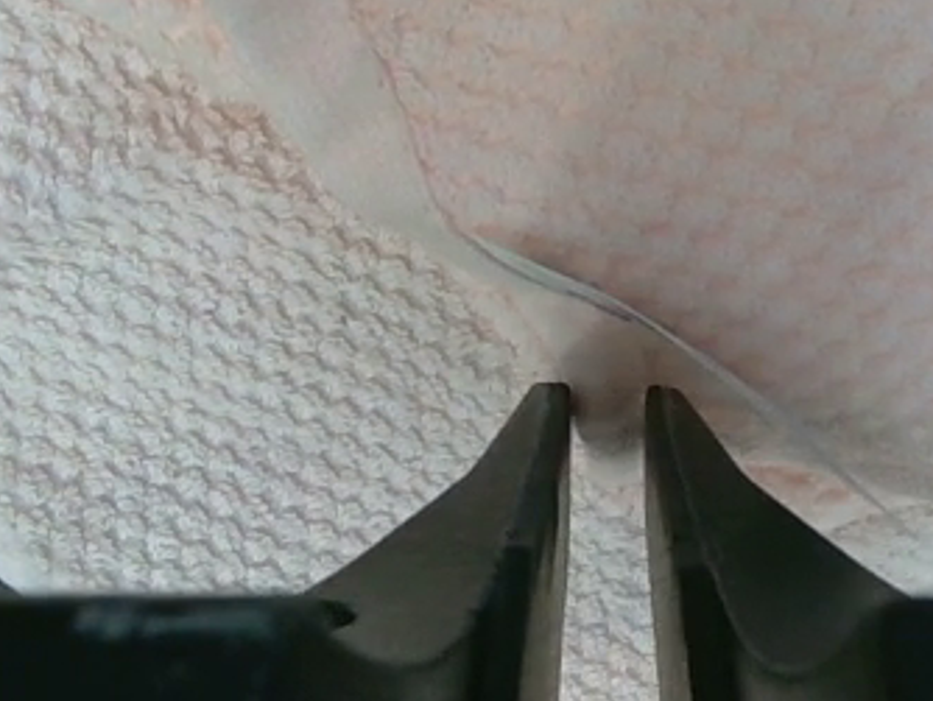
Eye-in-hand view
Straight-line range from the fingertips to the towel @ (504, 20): 5.5 centimeters.
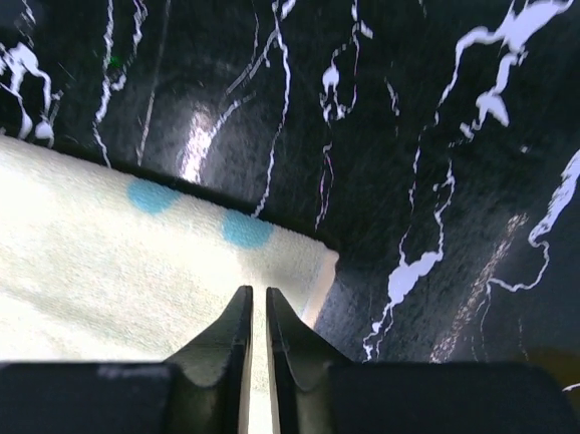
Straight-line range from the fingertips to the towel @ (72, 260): 10.1 centimeters.
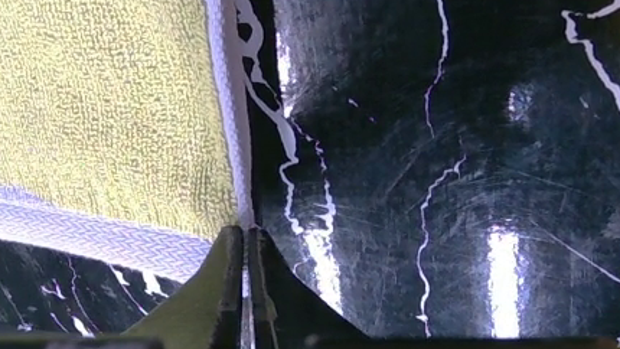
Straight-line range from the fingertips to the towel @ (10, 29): 8.4 centimeters.
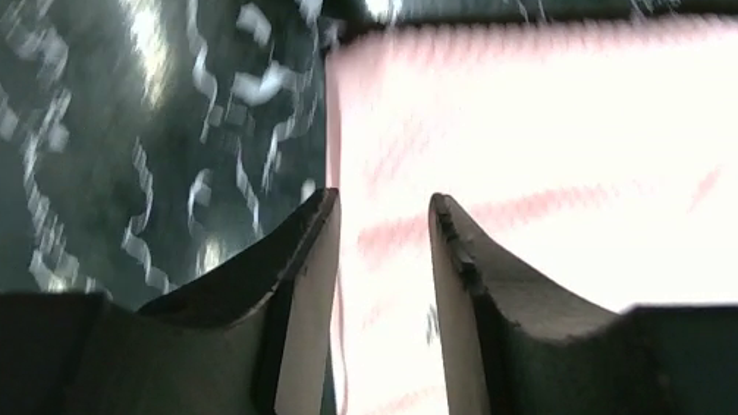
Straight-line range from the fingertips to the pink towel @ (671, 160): 14.2 centimeters.
